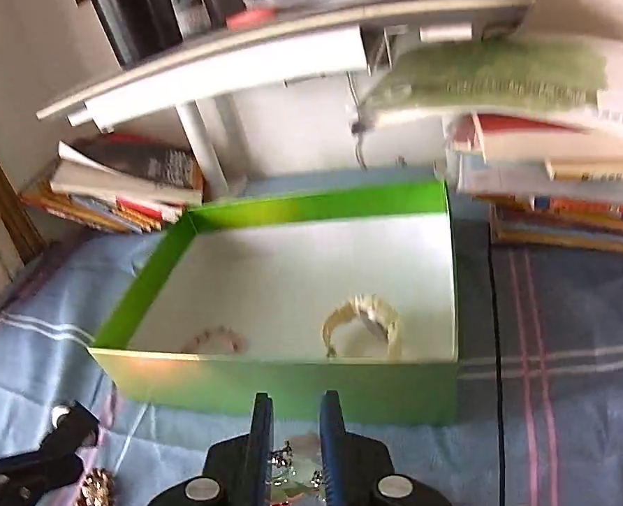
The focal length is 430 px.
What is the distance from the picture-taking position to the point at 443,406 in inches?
9.89

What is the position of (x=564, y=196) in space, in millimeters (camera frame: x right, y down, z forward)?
(210, -52, 312)

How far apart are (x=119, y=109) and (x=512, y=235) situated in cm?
36.8

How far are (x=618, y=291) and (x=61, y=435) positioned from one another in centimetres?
41.6

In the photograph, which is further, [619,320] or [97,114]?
[97,114]

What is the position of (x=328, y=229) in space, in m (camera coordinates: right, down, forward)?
(0.017, -0.024, 0.434)

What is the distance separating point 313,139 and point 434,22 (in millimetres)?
388

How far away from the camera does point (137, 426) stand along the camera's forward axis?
32.3 cm

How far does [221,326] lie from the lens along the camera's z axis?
1.301 ft

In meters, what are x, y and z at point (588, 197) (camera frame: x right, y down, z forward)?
(0.230, -0.052, 0.304)

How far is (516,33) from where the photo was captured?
1.282 ft

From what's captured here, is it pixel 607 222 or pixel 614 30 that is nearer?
pixel 607 222

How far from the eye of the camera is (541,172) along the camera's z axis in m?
0.327

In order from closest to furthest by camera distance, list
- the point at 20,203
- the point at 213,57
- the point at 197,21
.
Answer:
the point at 213,57, the point at 197,21, the point at 20,203

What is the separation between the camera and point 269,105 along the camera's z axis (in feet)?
1.997

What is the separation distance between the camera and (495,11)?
0.234 meters

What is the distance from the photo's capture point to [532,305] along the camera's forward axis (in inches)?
12.86

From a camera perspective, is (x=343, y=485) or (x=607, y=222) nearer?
(x=343, y=485)

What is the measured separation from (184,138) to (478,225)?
47.9cm

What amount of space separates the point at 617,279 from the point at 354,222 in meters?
0.258

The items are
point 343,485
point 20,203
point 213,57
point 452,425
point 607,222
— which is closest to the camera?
point 343,485

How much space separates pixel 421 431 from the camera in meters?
0.268

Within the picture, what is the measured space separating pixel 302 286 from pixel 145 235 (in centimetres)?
28.4
